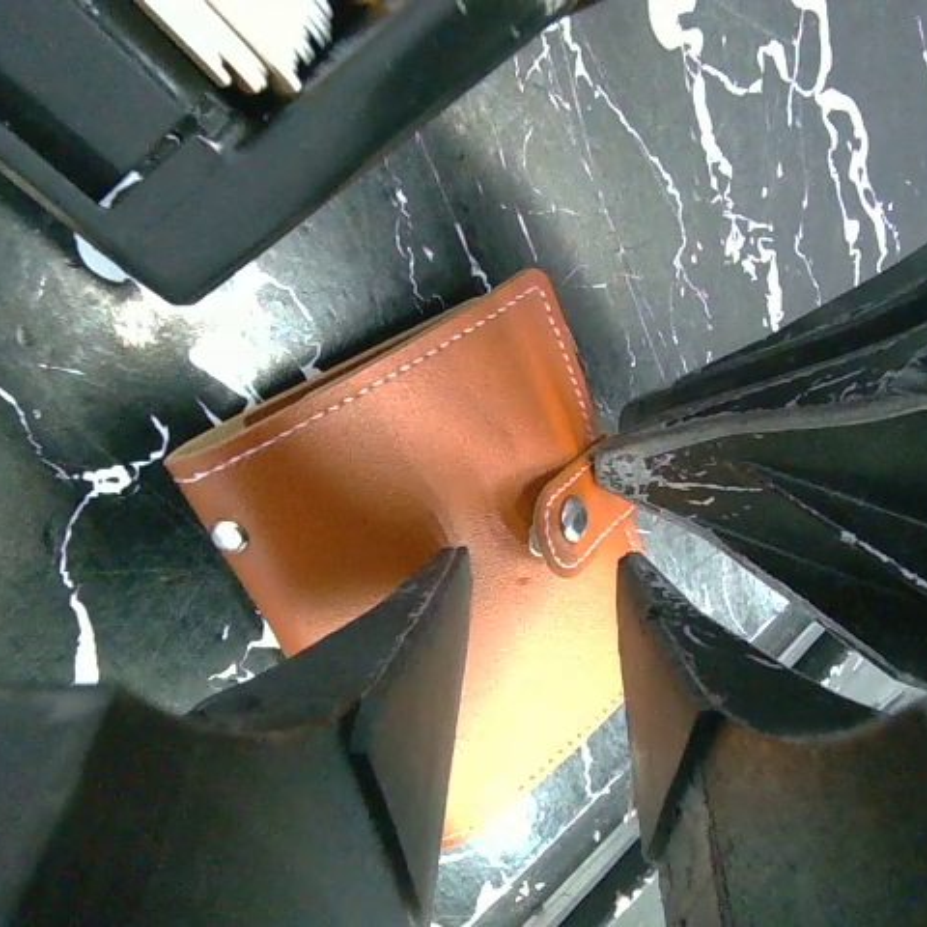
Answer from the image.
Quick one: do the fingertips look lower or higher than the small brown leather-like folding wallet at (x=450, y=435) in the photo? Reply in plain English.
The fingertips are lower in the photo.
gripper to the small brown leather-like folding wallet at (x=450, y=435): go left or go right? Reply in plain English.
Looks like left.
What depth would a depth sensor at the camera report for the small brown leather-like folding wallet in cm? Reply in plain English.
I'd estimate 14.4 cm.
